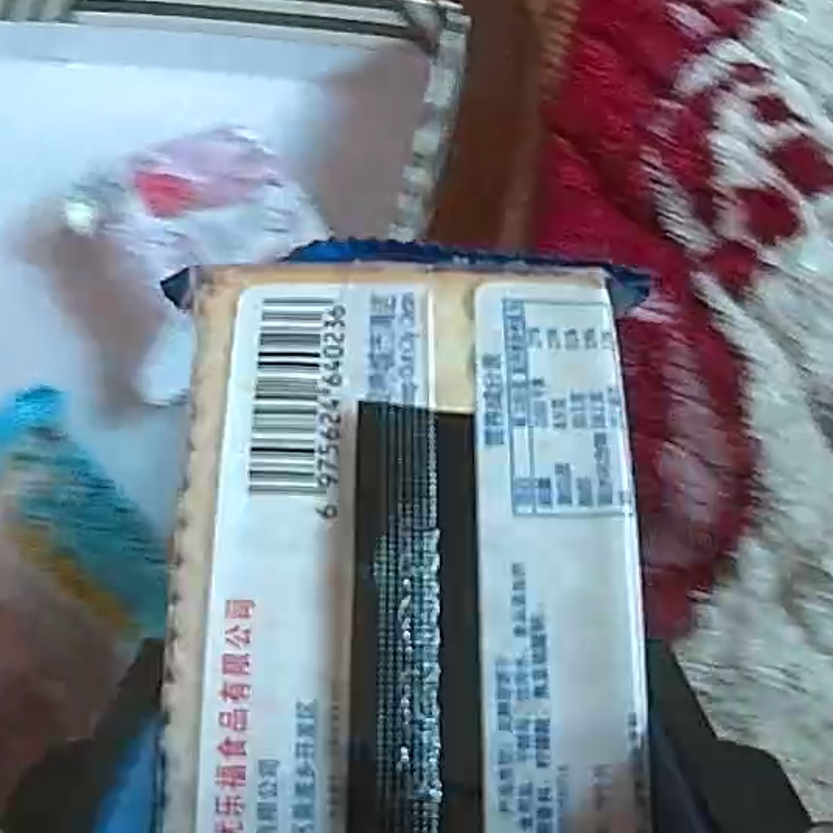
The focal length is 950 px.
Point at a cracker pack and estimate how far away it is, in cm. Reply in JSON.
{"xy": [414, 683], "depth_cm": 10.1}
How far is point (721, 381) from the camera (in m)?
0.257
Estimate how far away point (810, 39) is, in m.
0.351
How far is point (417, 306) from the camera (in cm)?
12.3
